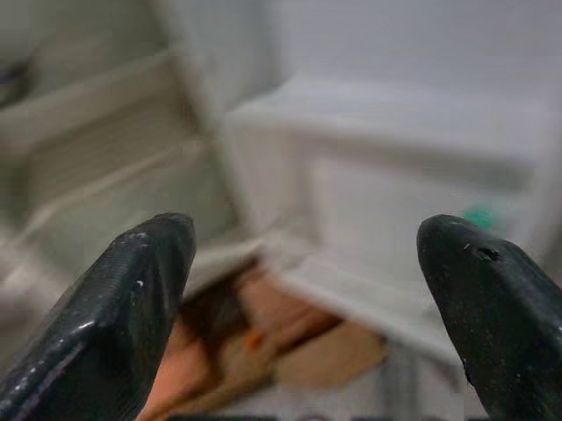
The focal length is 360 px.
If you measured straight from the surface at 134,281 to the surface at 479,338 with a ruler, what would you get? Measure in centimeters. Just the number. 7.0
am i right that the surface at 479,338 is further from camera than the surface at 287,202 No
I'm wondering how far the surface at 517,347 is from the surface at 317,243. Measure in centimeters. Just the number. 52.0
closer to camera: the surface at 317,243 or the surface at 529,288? surface at 529,288
